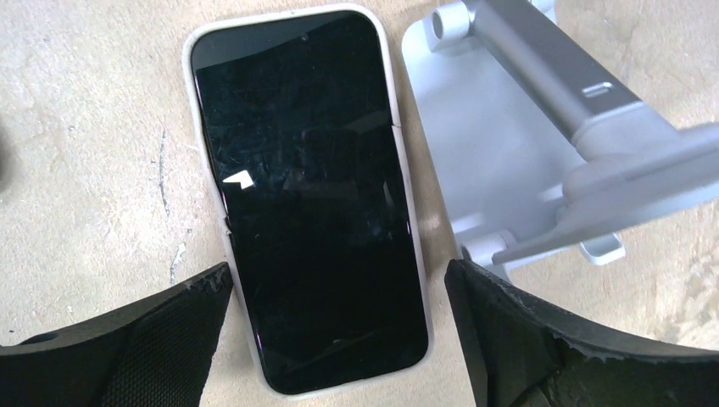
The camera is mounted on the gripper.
Input: Measure how much further back the surface at (122,231) is relative to the surface at (554,66). Tell me briefly.
Output: 3.8 cm, approximately.
Input: what is distance of the surface at (489,246) to the camera
Tell me briefly.
Output: Looks like 15.2 cm.
Input: Distance of the surface at (576,163) from the lens? Tell me briefly.
Output: Estimated at 16.2 cm.
Input: the surface at (348,69) vs the surface at (498,381), which is further away
Tell me briefly.
Output: It's the surface at (348,69).
